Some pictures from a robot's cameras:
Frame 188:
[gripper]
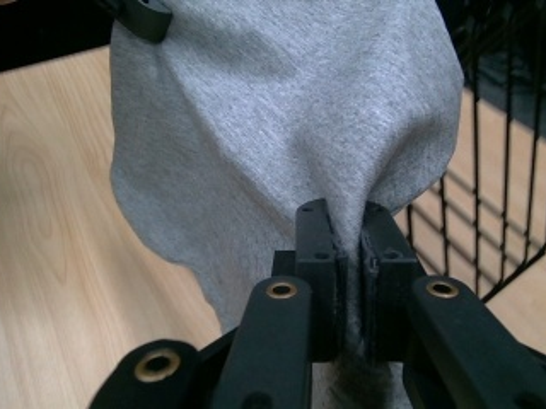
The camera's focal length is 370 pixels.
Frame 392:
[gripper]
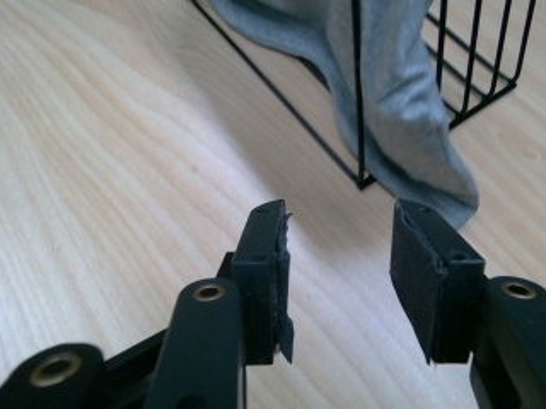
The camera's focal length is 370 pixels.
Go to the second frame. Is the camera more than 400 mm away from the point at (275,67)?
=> Nope
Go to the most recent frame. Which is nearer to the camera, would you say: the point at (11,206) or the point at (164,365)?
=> The nearer to the camera, of the point at (11,206) and the point at (164,365), is the point at (164,365).
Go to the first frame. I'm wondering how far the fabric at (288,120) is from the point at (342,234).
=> The vector from the point at (342,234) to the fabric at (288,120) has a length of 71 mm.
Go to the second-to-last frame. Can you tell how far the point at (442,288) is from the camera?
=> From where the picture was taken, the point at (442,288) is about 69 mm away.
